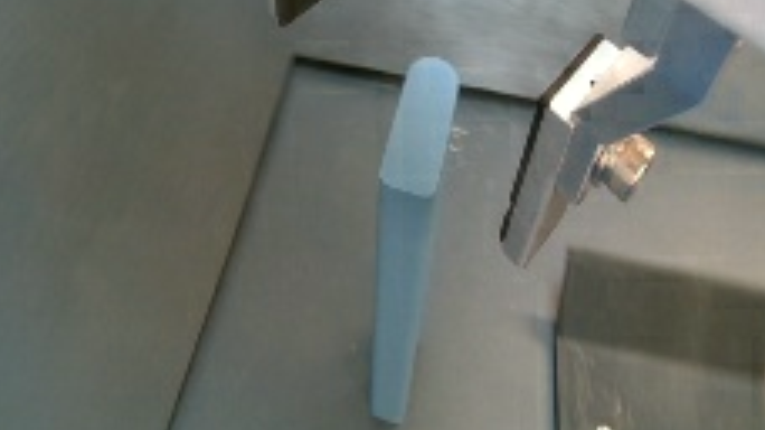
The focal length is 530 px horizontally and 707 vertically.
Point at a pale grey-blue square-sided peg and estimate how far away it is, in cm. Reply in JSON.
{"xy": [411, 179], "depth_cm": 17.6}
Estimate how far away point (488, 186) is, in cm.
37.0
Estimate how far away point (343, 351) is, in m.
0.310
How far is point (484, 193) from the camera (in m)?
0.367
